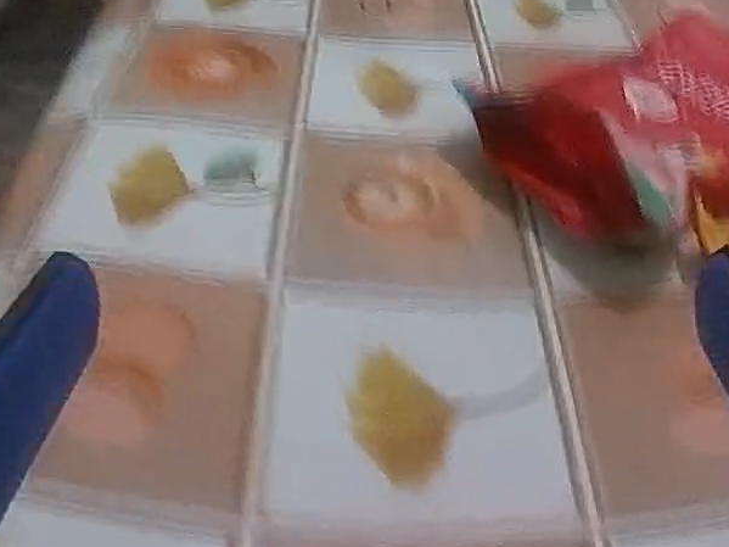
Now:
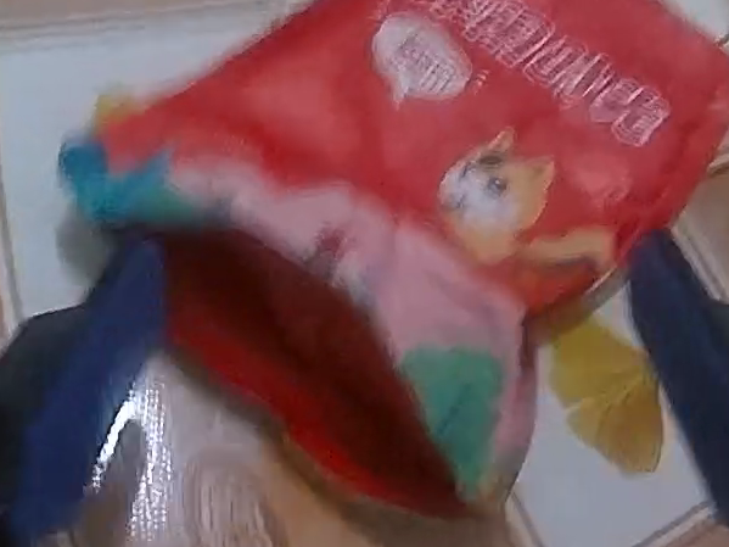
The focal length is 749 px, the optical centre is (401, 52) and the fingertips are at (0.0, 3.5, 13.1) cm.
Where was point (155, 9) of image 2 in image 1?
[436, 287]
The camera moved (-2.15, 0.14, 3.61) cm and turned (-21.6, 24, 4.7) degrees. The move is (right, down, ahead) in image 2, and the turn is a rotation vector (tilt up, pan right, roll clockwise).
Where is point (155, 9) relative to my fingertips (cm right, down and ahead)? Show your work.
In image 1: (436, 287)
Lens distortion: too large to triangulate
Estimated depth ≈ 23.0 cm
Right of the camera ≈ -7.9 cm
Down from the camera ≈ -1.4 cm
Offset = (right, down, depth) - fingertips = (-7.9, -1.4, 23.0) - (0.0, 3.5, 13.1) = (-7.9, -4.9, 9.9) cm
Between the fingers? no
